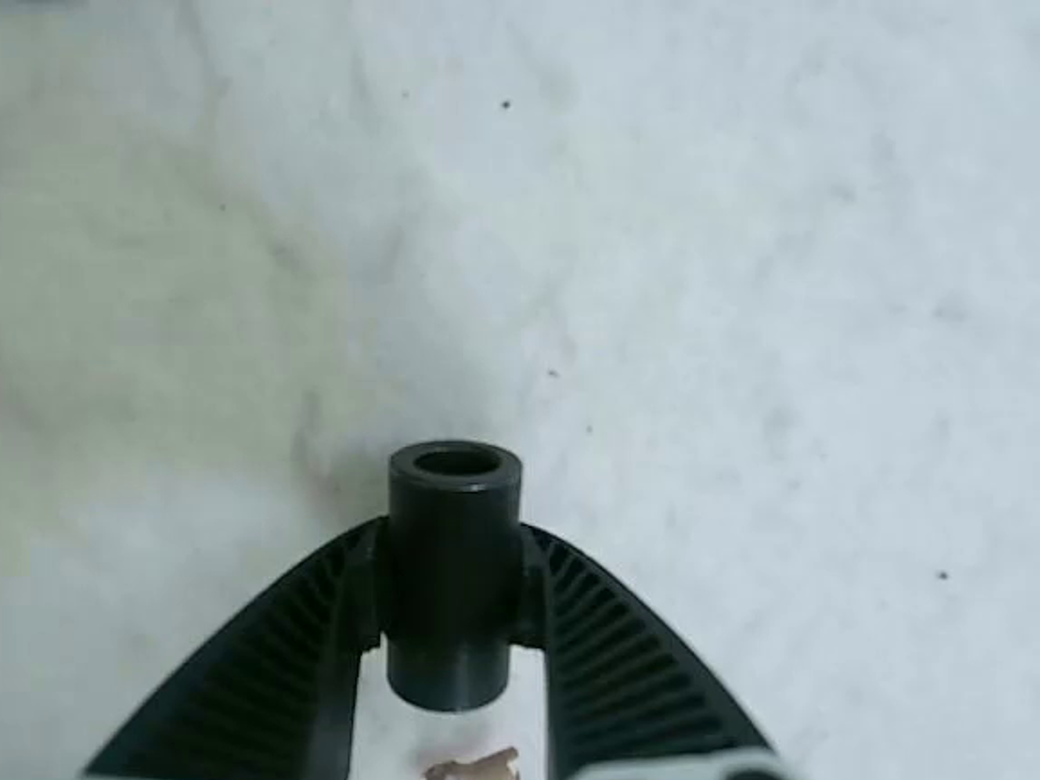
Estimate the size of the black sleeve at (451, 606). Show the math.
True size ≈ 4.1 cm
Edges: (451, 440), (451, 710)
Apparent size = 710 − 440 = 270 px
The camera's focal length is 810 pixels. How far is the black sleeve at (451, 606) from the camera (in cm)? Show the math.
Depth = focal length × true size / apparent size = 810 × 4.1 / 270 = 12.3 cm
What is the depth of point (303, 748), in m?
0.09
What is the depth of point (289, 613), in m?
0.11
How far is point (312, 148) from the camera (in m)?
0.12
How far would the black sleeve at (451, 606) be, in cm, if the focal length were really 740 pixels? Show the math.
Depth = focal length × true size / apparent size = 740 × 4.1 / 270 = 11.2 cm
